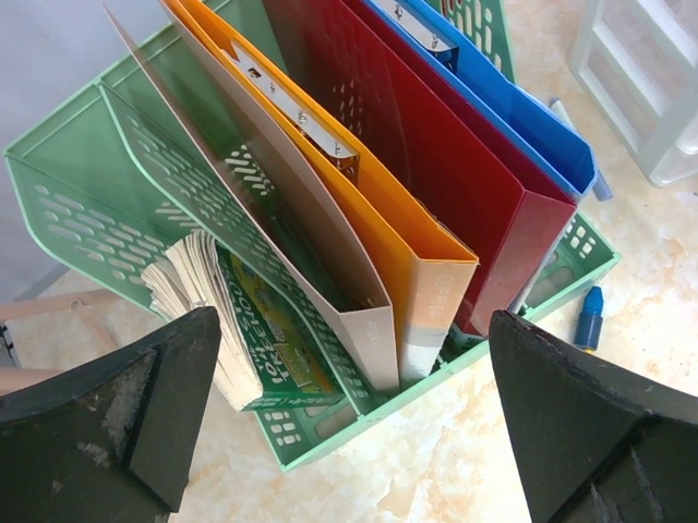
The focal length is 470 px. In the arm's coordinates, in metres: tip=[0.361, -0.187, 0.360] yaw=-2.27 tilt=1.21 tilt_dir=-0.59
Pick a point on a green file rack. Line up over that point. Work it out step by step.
Green file rack: pixel (71, 207)
Where the gripper would land: (447, 389)
Offset right in the image ≈ -0.242 m
Offset up in the image ≈ 0.119 m
Image right, in the arm's axes = (cos(yaw), sin(yaw)) = (cos(-2.27), sin(-2.27)) = (-0.644, -0.765)
Image up, in the arm's axes = (-sin(yaw), cos(yaw)) = (0.765, -0.644)
Move = offset right × image right + offset up × image up = -0.242 × (-0.644, -0.765) + 0.119 × (0.765, -0.644) = (0.247, 0.108) m
New position = tip + move = (0.361, -0.187) + (0.247, 0.108) = (0.608, -0.079) m
Distance to move = √(0.247² + 0.108²) = 0.270 m
Lined up already (within 0.02 m)? 0.270 ≥ 0.02, so no
